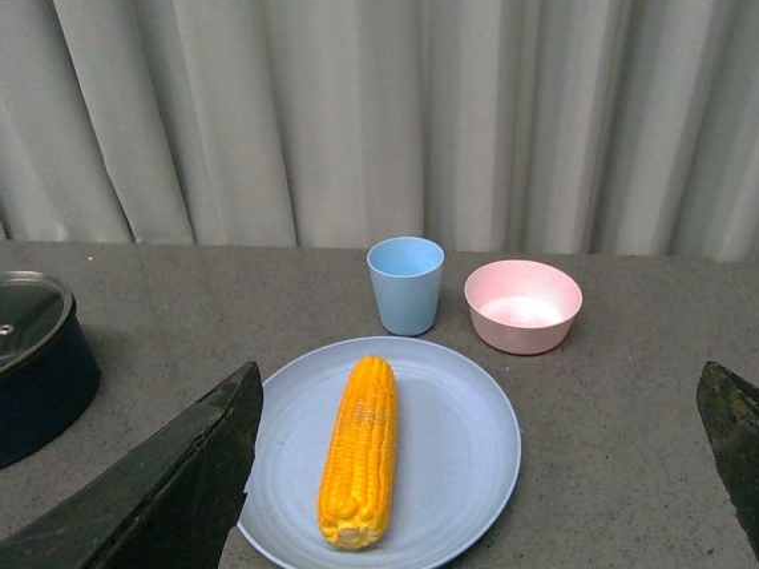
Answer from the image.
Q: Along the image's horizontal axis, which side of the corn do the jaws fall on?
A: right
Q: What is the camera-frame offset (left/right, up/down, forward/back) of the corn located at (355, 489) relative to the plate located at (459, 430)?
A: left: 7.3 centimeters; down: 0.6 centimeters; back: 9.9 centimeters
